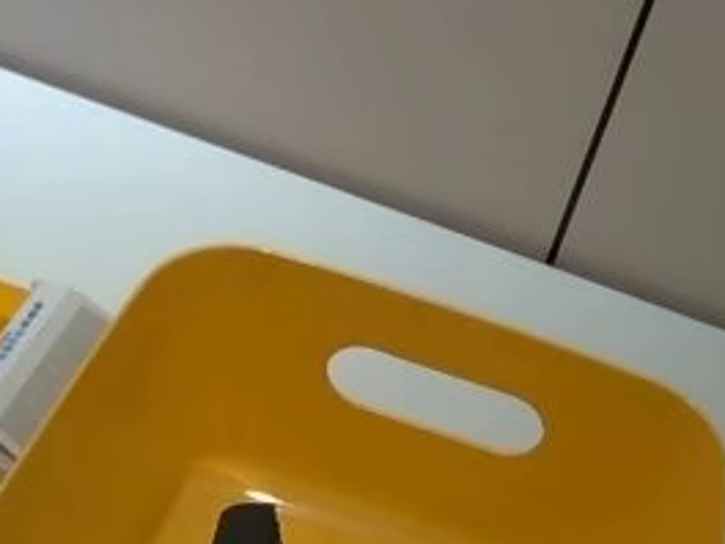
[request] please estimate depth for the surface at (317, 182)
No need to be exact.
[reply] 60 centimeters.
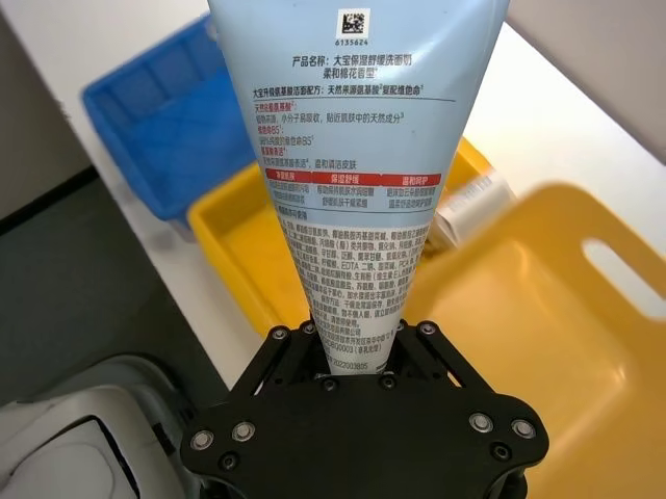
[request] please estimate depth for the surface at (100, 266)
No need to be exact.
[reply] 123 centimeters.
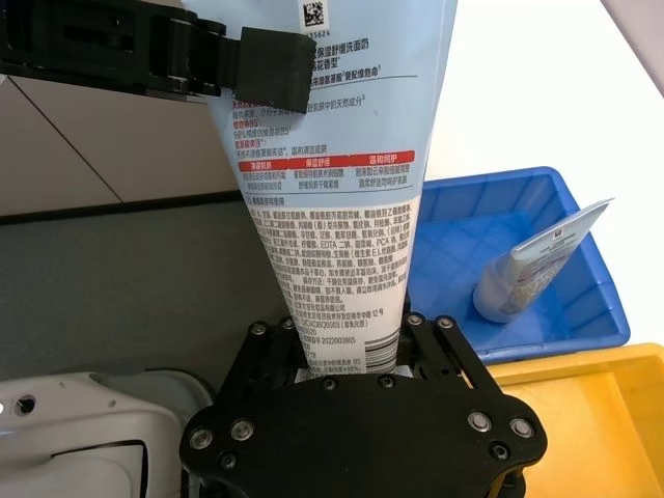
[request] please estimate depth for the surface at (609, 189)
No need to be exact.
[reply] 46 centimeters.
